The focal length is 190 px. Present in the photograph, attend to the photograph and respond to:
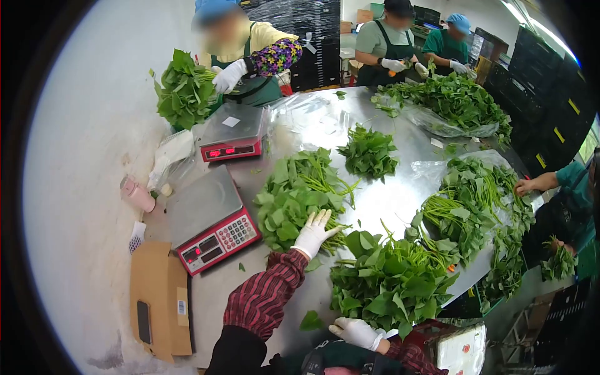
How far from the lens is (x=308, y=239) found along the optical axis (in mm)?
504

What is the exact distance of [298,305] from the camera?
0.63 m

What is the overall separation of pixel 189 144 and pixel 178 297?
82.4 centimetres

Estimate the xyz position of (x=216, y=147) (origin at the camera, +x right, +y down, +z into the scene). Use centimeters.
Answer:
(-44.9, -22.1, 75.3)

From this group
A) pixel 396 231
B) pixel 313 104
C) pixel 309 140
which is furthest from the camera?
pixel 313 104

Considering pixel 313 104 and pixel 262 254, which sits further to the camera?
pixel 313 104

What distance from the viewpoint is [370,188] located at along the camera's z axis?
0.73 m

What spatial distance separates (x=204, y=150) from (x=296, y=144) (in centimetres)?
43.5

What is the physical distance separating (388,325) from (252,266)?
1.468ft

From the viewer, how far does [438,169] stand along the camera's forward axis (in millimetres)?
761

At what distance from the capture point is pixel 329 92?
3.588 ft

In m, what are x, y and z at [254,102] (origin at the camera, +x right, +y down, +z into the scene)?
(-0.368, -0.556, 0.986)

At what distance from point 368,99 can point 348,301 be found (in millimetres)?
1078

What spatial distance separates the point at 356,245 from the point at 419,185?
0.43 m

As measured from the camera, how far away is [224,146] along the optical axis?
2.467 ft

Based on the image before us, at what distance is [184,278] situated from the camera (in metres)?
0.52

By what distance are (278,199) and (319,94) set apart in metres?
0.85

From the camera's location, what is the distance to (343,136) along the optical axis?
0.87 m

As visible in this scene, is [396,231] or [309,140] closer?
[396,231]

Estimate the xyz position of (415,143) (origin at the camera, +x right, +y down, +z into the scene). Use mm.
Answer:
(521, -286, 894)

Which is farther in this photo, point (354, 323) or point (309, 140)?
point (309, 140)

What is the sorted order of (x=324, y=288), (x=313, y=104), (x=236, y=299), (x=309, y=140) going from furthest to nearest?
(x=313, y=104) > (x=309, y=140) > (x=324, y=288) > (x=236, y=299)

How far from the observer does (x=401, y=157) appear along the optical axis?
0.82 meters
